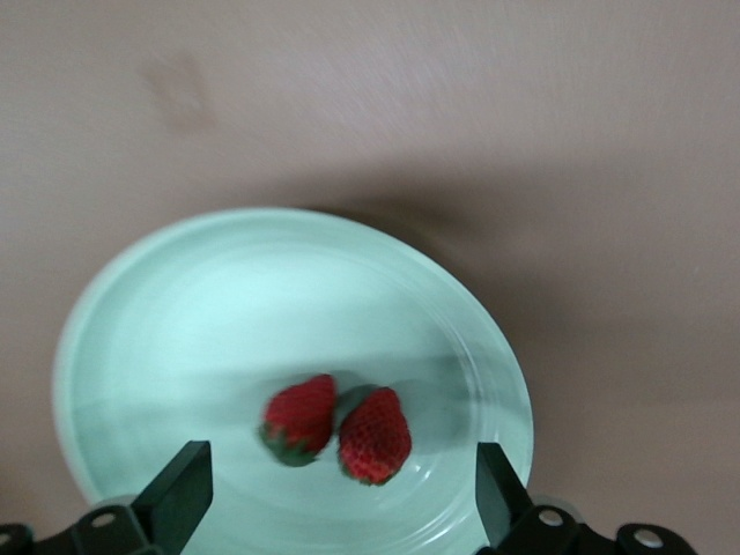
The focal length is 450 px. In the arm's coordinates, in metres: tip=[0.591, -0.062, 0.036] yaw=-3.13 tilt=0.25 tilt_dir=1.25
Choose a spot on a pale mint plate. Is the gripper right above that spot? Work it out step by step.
Pale mint plate: pixel (231, 301)
Spot straight below the gripper: (357, 394)
Error right in the picture ≈ -0.052 m
Error up in the picture ≈ 0.045 m
Picture right, in the arm's axes = (cos(yaw), sin(yaw)) = (cos(-3.13), sin(-3.13)) = (-1.000, -0.012)
Picture up, in the arm's axes = (-sin(yaw), cos(yaw)) = (0.012, -1.000)
Move = error right × picture right + error up × picture up = -0.052 × (-1.000, -0.012) + 0.045 × (0.012, -1.000) = (0.053, -0.044) m
New position = tip + move = (0.591, -0.062) + (0.053, -0.044) = (0.644, -0.106) m
Length of the move = √(0.053² + (-0.044)²) = 0.069 m
Lined up (within 0.02 m)? 0.069 ≥ 0.02, so no
